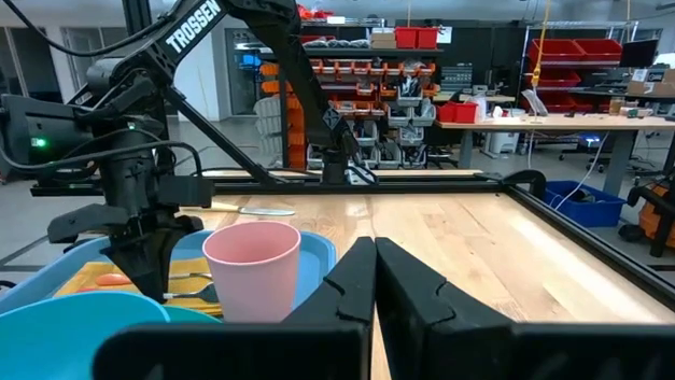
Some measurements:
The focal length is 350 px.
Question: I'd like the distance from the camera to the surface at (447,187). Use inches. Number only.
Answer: 27.5

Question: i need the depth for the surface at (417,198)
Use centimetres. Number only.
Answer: 67.3

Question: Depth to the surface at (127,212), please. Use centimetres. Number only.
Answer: 34.2

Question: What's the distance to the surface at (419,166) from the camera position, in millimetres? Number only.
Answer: 2174

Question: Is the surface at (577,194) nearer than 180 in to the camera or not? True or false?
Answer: True.

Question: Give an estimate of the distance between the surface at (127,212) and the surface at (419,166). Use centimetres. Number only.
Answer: 197.6

